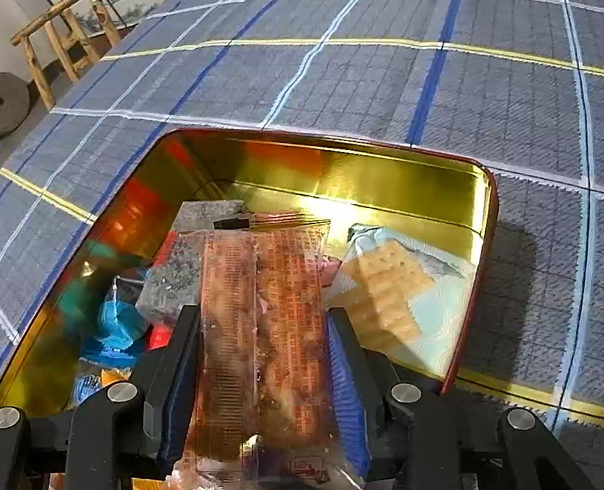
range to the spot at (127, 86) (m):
0.384
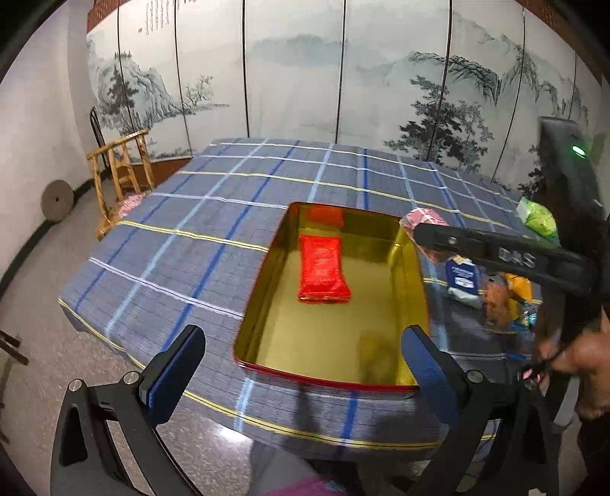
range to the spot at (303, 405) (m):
0.193
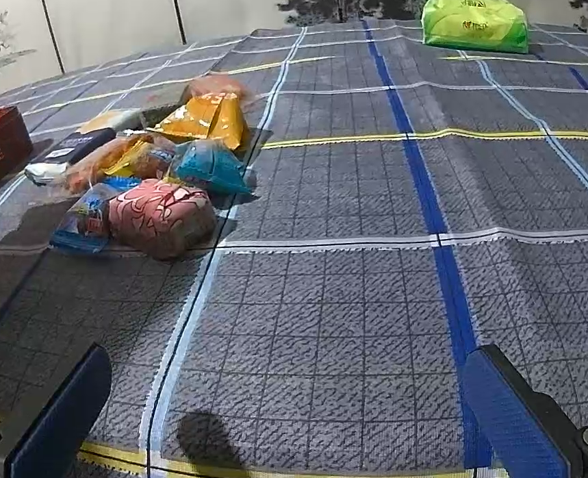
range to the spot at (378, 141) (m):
0.268
